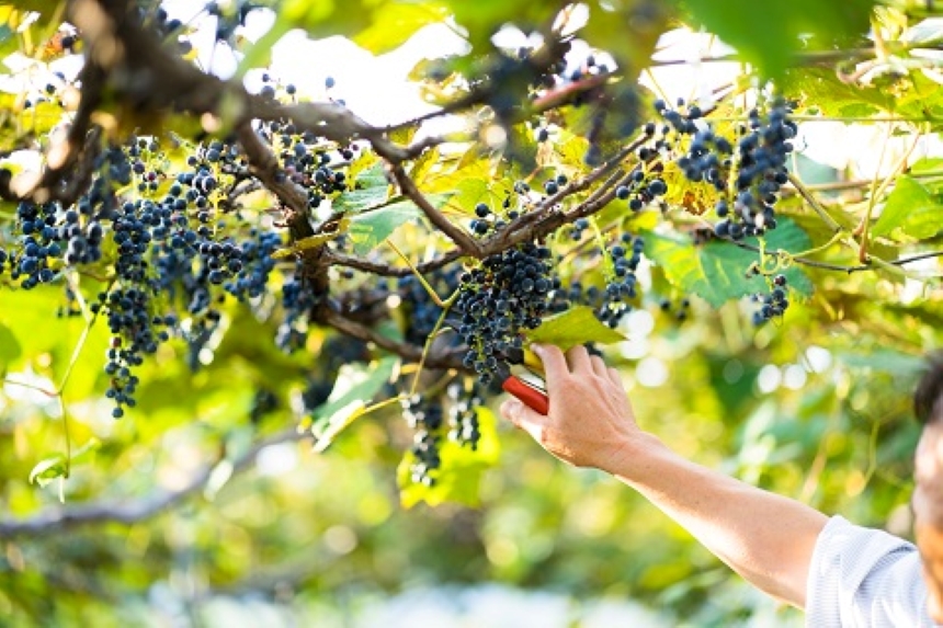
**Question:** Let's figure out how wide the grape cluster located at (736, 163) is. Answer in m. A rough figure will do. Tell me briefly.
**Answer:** roughly 0.1 m

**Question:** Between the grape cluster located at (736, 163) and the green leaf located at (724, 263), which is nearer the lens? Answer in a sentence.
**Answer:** The grape cluster is closer to the camera.

